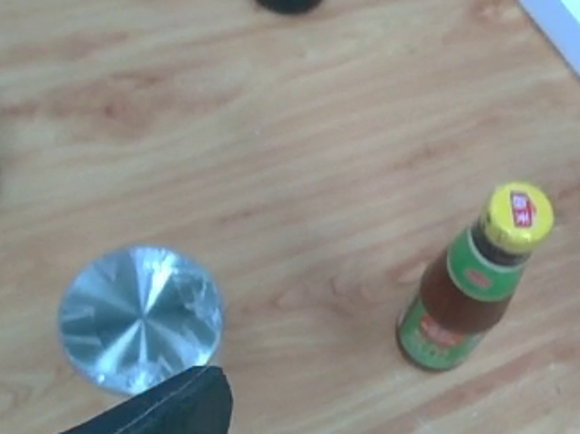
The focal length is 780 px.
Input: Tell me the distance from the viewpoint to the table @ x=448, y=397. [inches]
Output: 19.7 in or so.
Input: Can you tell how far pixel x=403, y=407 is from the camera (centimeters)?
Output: Roughly 49.5 cm.
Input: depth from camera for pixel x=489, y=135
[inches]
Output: Looks like 23.6 in.
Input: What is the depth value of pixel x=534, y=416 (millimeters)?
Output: About 495 mm from the camera.
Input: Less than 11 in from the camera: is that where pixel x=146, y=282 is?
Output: nope
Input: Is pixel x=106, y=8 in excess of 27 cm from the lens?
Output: yep
